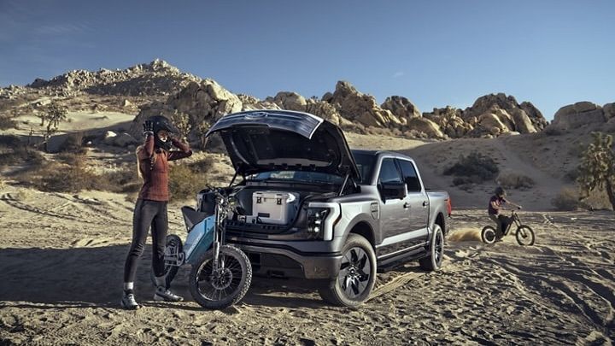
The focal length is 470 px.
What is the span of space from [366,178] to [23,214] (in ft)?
36.8

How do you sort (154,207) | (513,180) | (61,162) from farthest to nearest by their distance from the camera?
(513,180) → (61,162) → (154,207)

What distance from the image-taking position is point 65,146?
110 ft

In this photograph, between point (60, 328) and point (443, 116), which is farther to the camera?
point (443, 116)

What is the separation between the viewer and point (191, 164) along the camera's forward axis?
2842cm

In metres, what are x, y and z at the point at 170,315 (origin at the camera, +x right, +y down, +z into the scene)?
(-1.37, 1.42, 4.66)

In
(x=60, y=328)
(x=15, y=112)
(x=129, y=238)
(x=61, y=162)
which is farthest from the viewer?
(x=15, y=112)

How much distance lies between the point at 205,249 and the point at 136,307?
0.90 meters

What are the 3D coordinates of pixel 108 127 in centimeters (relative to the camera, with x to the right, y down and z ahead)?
(-1966, -446, 4603)

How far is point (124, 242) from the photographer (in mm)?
9602

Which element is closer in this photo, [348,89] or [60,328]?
[60,328]

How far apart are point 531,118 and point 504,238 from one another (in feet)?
244

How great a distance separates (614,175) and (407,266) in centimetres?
1945

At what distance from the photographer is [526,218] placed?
59.4ft

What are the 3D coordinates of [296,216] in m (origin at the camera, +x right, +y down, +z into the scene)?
(-0.12, 0.48, 5.11)

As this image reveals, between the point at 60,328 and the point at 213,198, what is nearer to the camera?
the point at 60,328

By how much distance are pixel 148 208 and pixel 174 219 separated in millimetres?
9137

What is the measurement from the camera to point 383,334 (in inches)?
172

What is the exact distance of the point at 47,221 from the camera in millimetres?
12211

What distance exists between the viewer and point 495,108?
234 feet

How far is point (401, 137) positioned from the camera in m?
58.9

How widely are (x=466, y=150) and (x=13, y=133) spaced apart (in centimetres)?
4016

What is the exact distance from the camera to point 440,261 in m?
7.84
